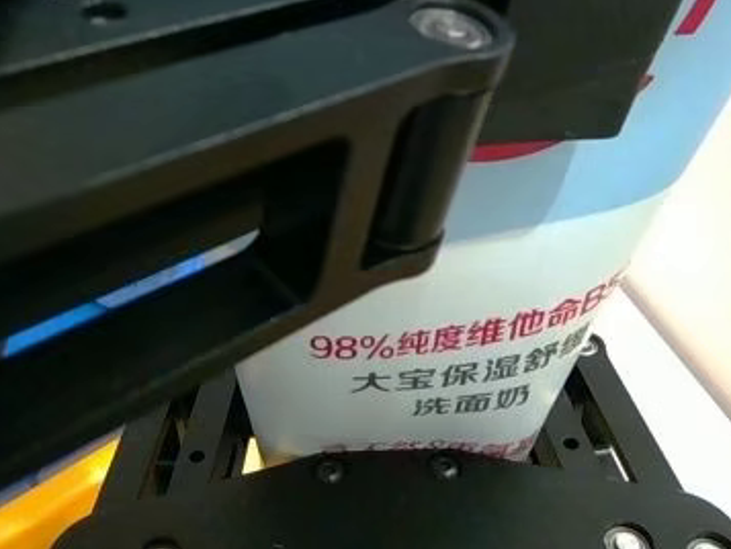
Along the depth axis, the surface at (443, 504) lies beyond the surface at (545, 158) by 39 mm.
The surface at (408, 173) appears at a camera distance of 69 mm.
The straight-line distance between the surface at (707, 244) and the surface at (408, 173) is 450 mm.
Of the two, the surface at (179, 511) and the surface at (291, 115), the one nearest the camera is the surface at (291, 115).
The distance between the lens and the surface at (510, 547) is 113 mm.
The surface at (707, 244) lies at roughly 474 mm from the camera.
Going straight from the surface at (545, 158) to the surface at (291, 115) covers 33 mm.
